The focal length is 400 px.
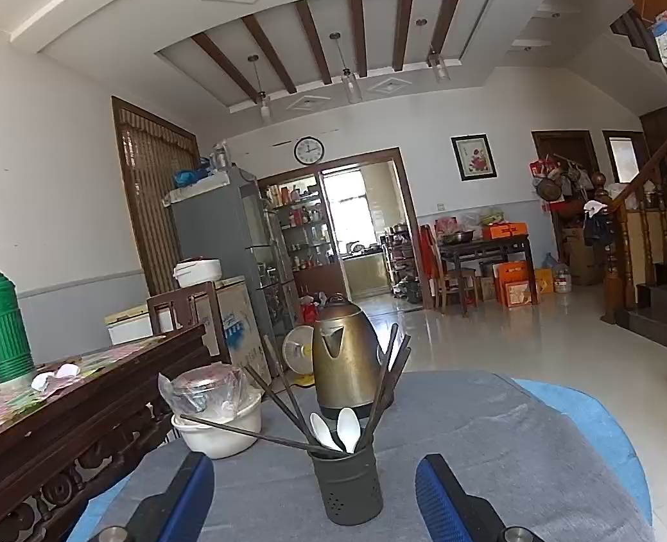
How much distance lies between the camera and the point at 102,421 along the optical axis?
0.631 m

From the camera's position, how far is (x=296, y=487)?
509 mm

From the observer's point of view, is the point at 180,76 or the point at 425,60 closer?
the point at 180,76

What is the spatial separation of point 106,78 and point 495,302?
4.289 m

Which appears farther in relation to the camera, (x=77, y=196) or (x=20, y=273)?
(x=77, y=196)

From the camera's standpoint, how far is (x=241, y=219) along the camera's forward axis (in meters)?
3.068

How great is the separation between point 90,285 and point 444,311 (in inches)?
135.96

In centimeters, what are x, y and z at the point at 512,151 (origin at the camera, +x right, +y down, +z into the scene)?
(219.0, -156.7, 440.0)

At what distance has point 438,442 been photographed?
0.560 m

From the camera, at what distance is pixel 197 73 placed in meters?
3.006

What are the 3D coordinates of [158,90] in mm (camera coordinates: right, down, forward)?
(-1446, -1640, 2934)

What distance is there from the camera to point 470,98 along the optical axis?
4.389 meters

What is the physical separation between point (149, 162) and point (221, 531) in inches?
125.23

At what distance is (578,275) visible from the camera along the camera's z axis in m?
4.056

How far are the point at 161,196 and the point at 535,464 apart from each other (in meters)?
3.263

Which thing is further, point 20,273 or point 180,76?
point 180,76

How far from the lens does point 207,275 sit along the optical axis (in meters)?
2.466
